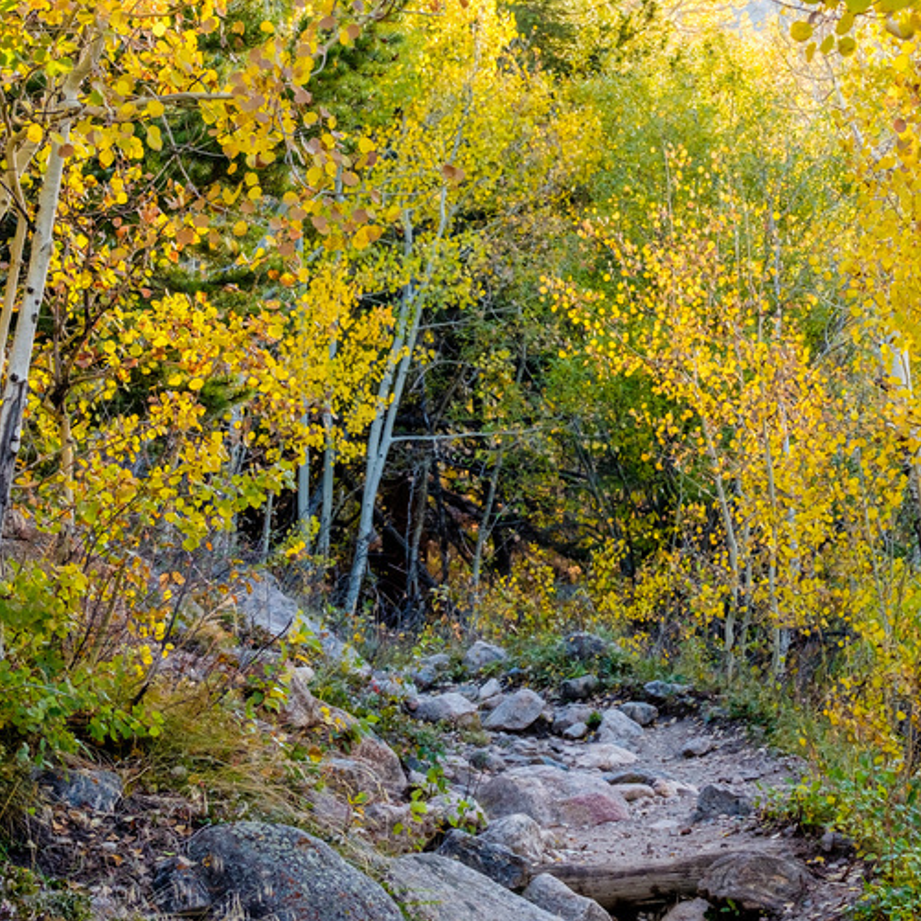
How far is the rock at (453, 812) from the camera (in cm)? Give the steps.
Edge pixels: (426, 807), (487, 818)
True size ~ 33.8 cm
Size in pixels = sqrt((487 - 426)**2 + (818 - 807)**2) = 62 px
Focal length ~ 1220 px
Distance = focal length * true size / size in pixels = 1220 * 33.8 / 62 = 665.1 cm
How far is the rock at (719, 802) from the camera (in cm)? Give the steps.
Edge pixels: (693, 814), (753, 807)
True size ~ 41.8 cm
Size in pixels = sqrt((753 - 693)**2 + (814 - 807)**2) = 60 px
Distance = focal length * true size / size in pixels = 1220 * 41.8 / 60 = 849.9 cm
